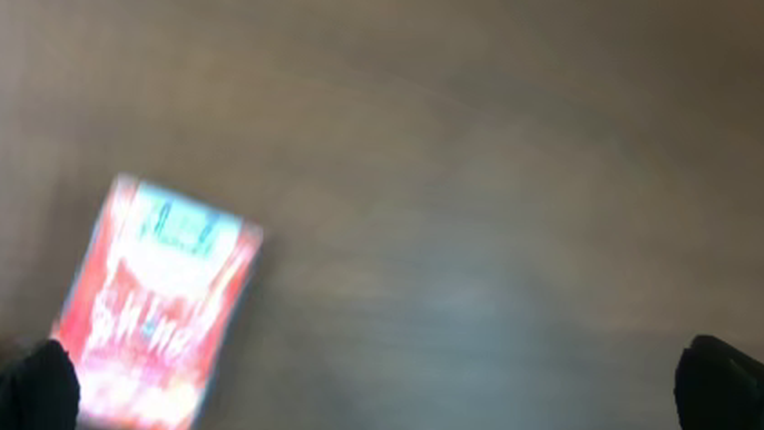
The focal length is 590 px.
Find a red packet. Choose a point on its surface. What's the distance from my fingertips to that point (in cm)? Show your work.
Where the fingertips would meet: at (375, 372), depth: about 9.5 cm
Red packet: at (158, 283), depth: about 19.8 cm
Forward = object depth - fingertip depth = 19.8 - 9.5 = 10.3 cm
Right of the fingertips: about -7.4 cm
Down from the fingertips: about 0.7 cm
Straight-line distance = sqrt(forward^2 + right^2 + down^2) = sqrt(10.3^2 + (-7.4)^2 + 0.7^2) = 12.7 cm
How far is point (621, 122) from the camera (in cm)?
34.0
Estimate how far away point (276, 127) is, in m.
0.253
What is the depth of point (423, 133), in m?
0.284
